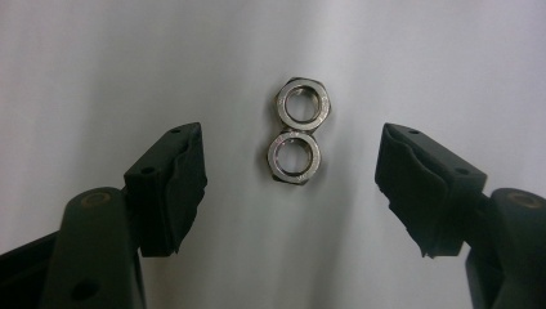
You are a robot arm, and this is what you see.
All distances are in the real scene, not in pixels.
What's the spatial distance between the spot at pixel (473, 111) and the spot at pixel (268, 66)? About 9.6 centimeters
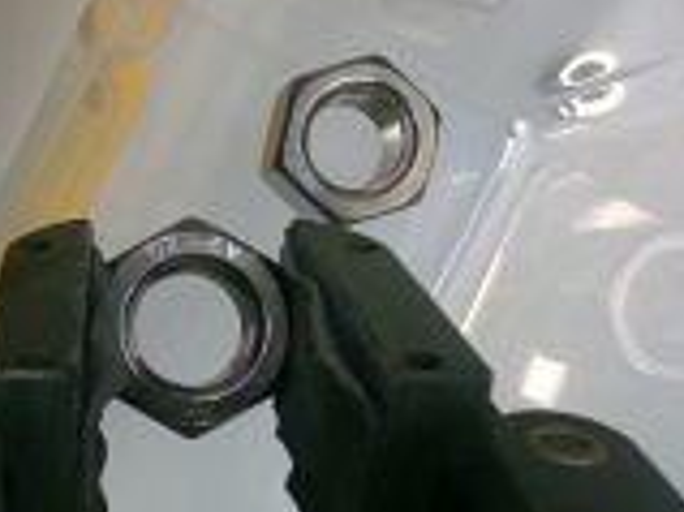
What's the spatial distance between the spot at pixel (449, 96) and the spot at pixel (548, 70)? About 3.9 centimeters
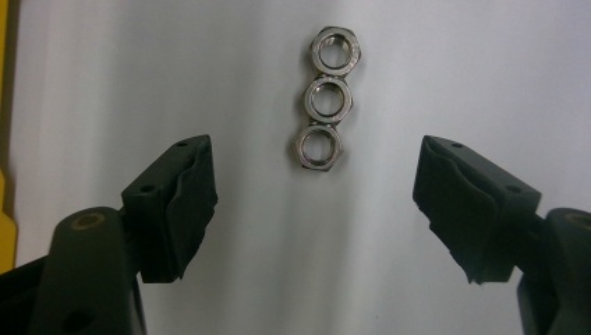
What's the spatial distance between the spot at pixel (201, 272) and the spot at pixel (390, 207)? About 10.2 centimeters
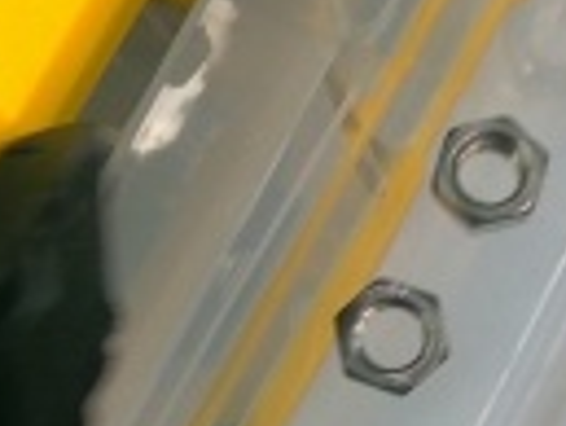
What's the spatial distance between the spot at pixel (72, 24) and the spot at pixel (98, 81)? About 1.2 centimeters
